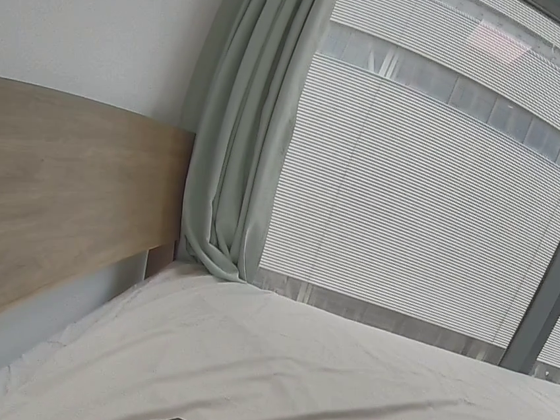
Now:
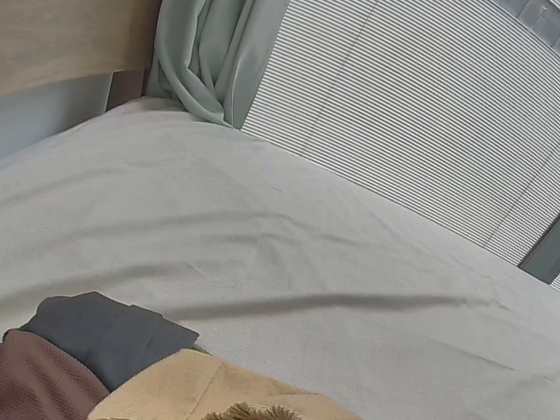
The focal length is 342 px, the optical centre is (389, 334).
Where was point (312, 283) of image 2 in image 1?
[309, 405]
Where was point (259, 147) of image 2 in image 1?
[268, 298]
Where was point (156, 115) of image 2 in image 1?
[189, 281]
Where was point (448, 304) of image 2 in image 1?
[416, 408]
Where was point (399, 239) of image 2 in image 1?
[379, 361]
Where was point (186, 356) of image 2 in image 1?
out of view
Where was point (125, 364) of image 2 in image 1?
out of view
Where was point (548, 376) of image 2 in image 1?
out of view
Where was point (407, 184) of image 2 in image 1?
[389, 311]
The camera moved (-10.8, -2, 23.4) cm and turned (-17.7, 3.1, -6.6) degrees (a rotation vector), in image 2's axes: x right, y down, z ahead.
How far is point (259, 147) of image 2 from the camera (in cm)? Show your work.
In image 1: (268, 298)
Lens distortion: too large to triangulate
Estimated depth ≈ 84.0 cm
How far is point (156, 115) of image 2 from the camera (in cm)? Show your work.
In image 1: (189, 281)
Lens distortion: too large to triangulate
Estimated depth ≈ 65.1 cm
